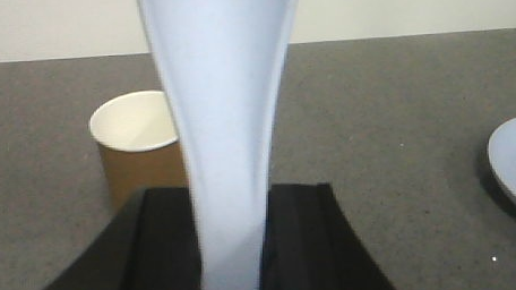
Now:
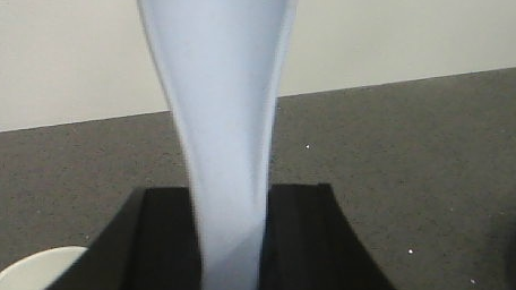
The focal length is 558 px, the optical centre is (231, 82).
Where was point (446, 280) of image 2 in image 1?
[427, 163]
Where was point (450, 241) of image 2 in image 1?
[435, 141]
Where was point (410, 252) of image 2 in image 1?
[401, 146]
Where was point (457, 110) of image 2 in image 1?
[460, 57]
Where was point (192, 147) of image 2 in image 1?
moved
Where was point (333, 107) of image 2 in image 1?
[353, 51]
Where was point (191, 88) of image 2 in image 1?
moved
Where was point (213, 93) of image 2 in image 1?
moved
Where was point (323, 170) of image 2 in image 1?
[339, 93]
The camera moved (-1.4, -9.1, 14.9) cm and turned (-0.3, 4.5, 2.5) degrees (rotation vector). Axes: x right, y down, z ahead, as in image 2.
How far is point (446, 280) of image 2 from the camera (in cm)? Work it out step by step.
Same point in image 1: (427, 163)
Lens distortion: small
Without the rotation = (427, 163) rotated by (0.3, -4.5, -2.5) degrees = (382, 151)
Disparity in y = 151 − 280 = -129 px
Pixels from centre = 151 − 82 = 69 px
Depth = (focal length × move down − pixels from centre × move ahead) / disparity = (558 × (-9.1) − 69 × 14.9) / (-129) = (-5077.8 − 1028.1) / (-129) = -6105.9 / (-129) = 47.3 cm
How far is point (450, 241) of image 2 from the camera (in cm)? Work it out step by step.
Same point in image 1: (435, 141)
Lens distortion: small
Without the rotation = (435, 141) rotated by (0.3, -4.5, -2.5) degrees = (389, 129)
Disparity in y = 129 − 241 = -112 px
Pixels from centre = 129 − 82 = 47 px
Depth = (focal length × move down − pixels from centre × move ahead) / disparity = (558 × (-9.1) − 47 × 14.9) / (-112) = (-5077.8 − 700.3) / (-112) = -5778.1 / (-112) = 51.6 cm
